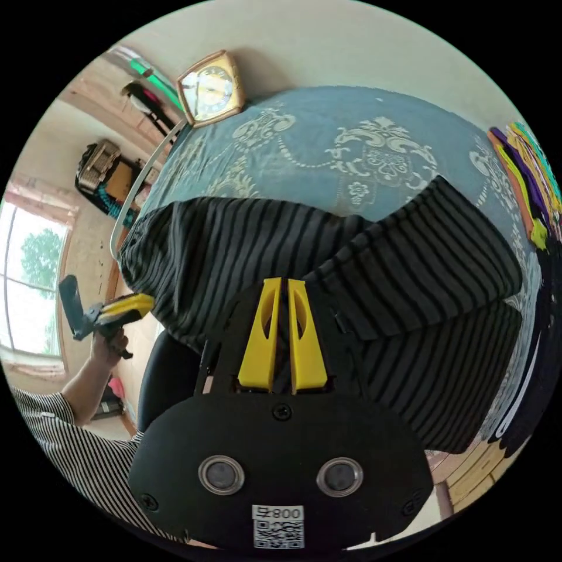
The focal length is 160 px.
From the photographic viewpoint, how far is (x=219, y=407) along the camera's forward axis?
44 mm

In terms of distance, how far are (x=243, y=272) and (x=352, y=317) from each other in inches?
7.82

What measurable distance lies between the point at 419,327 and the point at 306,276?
184mm

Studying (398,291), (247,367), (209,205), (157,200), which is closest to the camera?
(247,367)

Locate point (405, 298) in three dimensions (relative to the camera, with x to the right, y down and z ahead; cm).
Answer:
(17.4, 1.9, 19.7)

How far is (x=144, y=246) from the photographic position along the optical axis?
38.8 cm

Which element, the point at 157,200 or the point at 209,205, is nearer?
the point at 209,205

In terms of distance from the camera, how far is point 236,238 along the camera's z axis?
0.30 m

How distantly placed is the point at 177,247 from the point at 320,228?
322 millimetres

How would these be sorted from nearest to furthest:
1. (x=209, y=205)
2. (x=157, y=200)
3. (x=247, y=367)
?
(x=247, y=367) → (x=209, y=205) → (x=157, y=200)

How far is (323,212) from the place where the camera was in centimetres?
24.4

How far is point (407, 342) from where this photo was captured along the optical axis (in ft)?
0.59

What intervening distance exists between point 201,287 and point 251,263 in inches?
5.17

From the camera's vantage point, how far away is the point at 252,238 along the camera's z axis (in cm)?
28.7

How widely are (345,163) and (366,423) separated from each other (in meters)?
0.40

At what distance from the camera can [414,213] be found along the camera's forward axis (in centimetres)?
19.8

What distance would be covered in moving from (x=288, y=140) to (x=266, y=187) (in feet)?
0.57

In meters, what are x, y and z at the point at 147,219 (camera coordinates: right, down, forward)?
(-0.454, -0.218, 0.407)

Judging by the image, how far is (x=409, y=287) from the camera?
198mm

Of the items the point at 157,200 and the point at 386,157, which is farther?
the point at 157,200

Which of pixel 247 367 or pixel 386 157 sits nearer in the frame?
pixel 247 367

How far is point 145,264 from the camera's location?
0.39m

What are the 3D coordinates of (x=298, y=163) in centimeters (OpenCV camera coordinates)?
(3.4, -27.8, 31.4)
